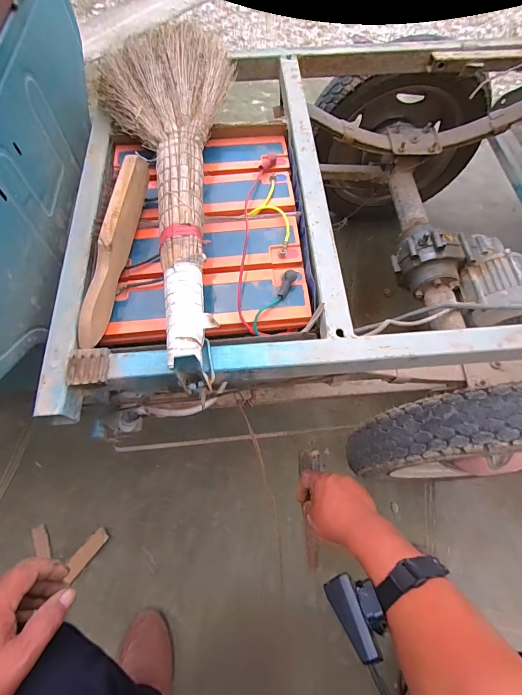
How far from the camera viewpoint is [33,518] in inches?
29.60

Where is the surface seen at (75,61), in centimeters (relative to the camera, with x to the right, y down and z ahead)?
(-29.6, -45.7, 57.4)

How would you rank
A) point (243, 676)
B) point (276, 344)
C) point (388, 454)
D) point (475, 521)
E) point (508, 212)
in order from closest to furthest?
1. point (276, 344)
2. point (388, 454)
3. point (243, 676)
4. point (475, 521)
5. point (508, 212)

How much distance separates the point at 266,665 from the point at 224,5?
7.516ft

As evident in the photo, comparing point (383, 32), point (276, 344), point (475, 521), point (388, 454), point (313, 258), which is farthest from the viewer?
point (383, 32)

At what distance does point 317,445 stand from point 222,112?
117.6cm

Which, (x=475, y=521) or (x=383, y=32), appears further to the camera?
(x=383, y=32)

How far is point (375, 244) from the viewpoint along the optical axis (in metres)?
1.030

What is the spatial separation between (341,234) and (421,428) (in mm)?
758

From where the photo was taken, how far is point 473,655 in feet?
0.847

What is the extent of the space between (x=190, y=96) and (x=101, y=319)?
1.140 ft

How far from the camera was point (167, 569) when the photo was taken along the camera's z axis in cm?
70.4

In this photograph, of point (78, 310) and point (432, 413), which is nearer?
point (78, 310)

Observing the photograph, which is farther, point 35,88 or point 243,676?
point 243,676

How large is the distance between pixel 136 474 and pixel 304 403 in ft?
1.291

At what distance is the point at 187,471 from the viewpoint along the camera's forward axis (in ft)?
2.556

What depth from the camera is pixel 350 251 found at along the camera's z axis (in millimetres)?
1044

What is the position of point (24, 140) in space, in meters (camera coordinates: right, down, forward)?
(-0.290, -0.254, 0.442)

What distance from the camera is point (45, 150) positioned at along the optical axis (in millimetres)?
491

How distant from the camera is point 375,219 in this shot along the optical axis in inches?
42.13

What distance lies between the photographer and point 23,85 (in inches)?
17.35

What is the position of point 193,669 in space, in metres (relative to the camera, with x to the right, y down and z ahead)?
(-0.120, 0.573, 0.640)

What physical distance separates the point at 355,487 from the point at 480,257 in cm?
51.9
